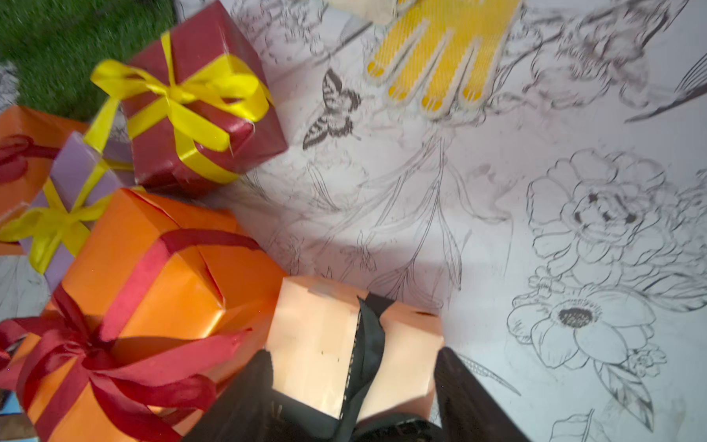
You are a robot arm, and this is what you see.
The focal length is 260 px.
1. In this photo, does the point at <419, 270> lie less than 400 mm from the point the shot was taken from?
Yes.
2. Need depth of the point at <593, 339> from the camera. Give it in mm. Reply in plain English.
From the lens, the point at <593, 339> is about 212 mm away.
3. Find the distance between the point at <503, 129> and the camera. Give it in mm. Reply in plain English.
The z-distance from the camera to the point at <503, 129> is 244 mm.
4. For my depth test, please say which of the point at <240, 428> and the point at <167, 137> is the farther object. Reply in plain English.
Of the point at <240, 428> and the point at <167, 137>, the more remote from the camera is the point at <167, 137>.
